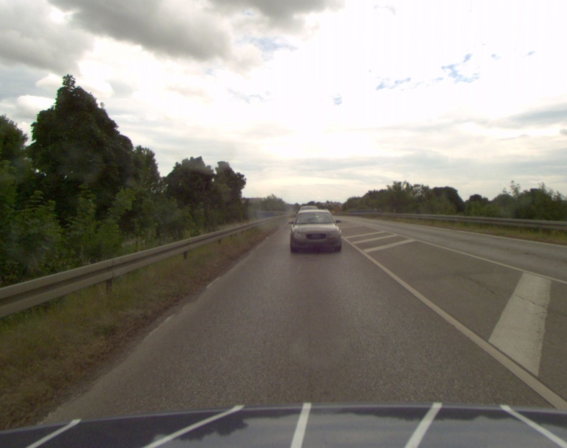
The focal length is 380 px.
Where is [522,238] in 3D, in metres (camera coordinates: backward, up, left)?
(-15.14, -0.60, -9.87)

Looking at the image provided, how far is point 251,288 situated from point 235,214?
37.7m

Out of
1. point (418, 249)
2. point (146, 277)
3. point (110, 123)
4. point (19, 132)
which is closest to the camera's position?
point (146, 277)

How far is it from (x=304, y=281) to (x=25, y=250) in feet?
17.3

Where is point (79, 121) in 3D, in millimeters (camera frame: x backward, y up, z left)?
(-16644, 4348, 8450)

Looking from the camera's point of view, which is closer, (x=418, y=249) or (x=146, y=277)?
(x=146, y=277)

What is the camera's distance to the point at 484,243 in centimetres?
1460

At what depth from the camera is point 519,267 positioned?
30.4 ft

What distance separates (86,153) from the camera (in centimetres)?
1645

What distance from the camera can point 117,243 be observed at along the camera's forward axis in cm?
1036

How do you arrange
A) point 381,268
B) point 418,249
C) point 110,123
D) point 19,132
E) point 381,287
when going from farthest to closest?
point 19,132, point 110,123, point 418,249, point 381,268, point 381,287

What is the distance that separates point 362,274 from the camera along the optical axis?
9.26 meters

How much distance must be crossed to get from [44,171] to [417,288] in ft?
49.2

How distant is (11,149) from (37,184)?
8.54 meters

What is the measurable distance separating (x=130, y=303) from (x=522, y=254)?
11.0 metres

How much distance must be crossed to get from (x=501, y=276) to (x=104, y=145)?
15712 mm

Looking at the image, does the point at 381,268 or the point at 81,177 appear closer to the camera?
the point at 381,268

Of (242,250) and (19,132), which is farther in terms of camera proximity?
(19,132)

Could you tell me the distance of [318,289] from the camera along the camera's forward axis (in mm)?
7759

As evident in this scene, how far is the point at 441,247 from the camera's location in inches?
543

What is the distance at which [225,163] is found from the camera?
1892 inches

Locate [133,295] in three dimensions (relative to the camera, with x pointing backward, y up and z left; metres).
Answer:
(-6.85, -1.22, 2.52)

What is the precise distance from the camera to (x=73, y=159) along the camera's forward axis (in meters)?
16.0
